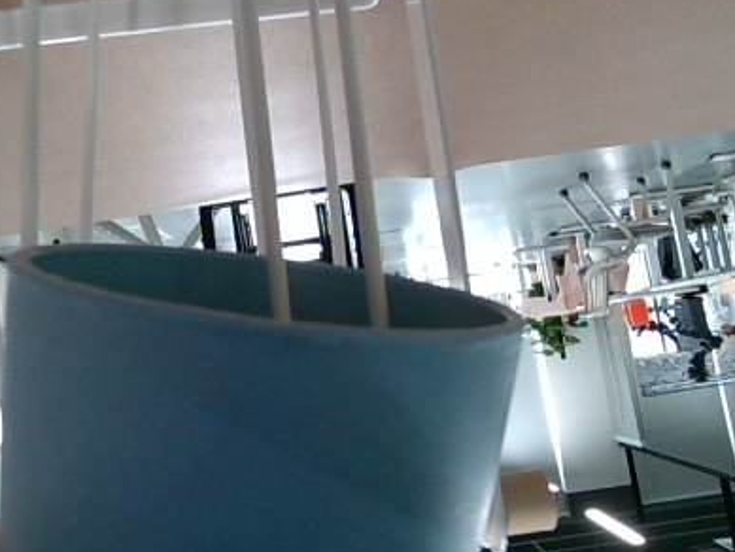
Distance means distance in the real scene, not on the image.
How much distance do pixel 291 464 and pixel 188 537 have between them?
0.046 ft

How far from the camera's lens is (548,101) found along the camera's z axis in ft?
1.46

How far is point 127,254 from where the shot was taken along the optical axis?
0.424ft

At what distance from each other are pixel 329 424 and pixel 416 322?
0.07 metres

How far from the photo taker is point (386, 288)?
5.61 inches

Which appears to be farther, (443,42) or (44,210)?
(44,210)

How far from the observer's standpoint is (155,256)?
133 millimetres

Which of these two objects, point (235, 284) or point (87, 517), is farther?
point (235, 284)

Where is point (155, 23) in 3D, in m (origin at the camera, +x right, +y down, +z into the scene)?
(-0.072, -0.086, 0.240)

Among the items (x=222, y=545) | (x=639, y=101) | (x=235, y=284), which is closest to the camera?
(x=222, y=545)

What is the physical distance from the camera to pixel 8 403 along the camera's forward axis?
0.09 m

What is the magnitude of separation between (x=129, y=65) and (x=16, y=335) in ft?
0.76

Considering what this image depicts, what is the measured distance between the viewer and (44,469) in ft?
0.27

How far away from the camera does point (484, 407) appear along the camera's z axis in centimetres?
9.0

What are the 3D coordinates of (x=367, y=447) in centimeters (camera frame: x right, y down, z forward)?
(0.0, 1.8, 7.9)

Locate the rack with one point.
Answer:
(248,76)

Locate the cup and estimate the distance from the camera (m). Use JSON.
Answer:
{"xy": [252, 494], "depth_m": 0.077}

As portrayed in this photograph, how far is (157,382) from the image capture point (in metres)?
0.07
